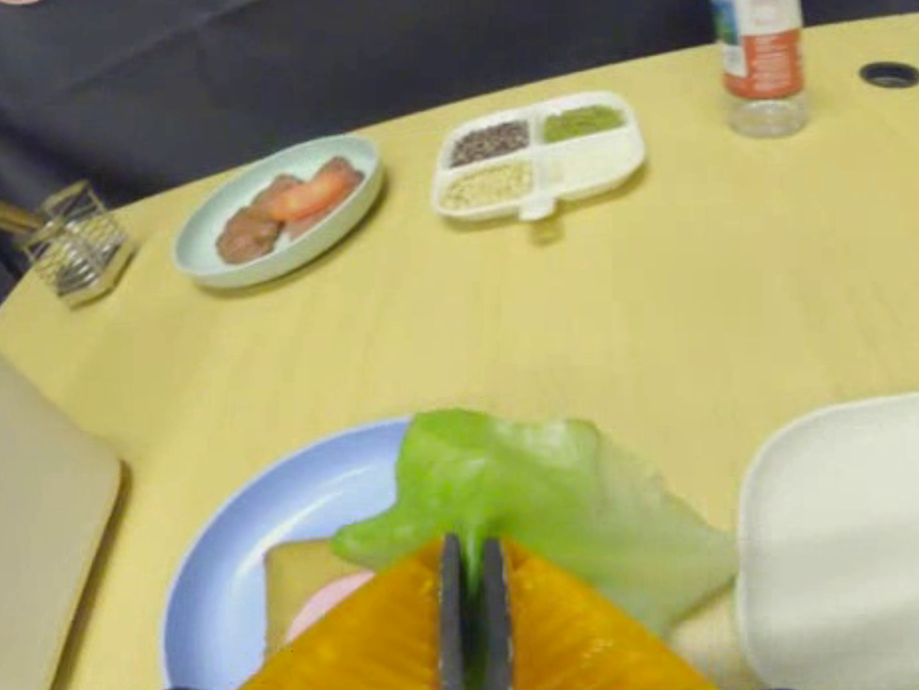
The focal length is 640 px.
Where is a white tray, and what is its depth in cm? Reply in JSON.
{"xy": [577, 166], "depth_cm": 44.9}
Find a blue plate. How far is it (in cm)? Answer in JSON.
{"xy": [319, 489], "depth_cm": 27.3}
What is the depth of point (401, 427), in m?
0.28
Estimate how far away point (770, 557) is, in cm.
19.1
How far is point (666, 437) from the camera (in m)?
0.26
